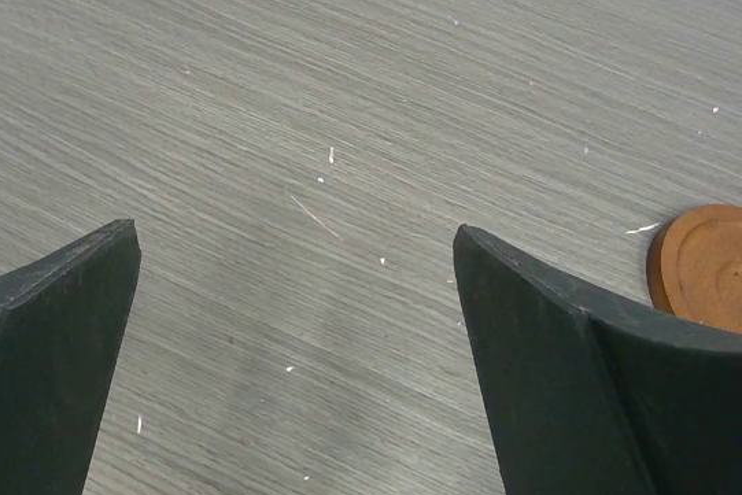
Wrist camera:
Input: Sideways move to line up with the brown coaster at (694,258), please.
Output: For the brown coaster at (694,258): 218 mm right.
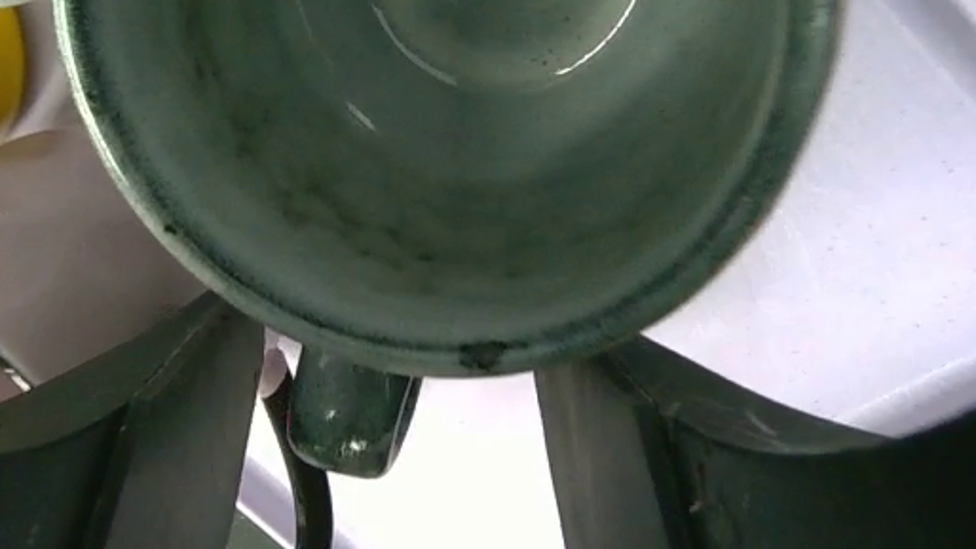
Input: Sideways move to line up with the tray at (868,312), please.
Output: For the tray at (868,312): 105 mm right.
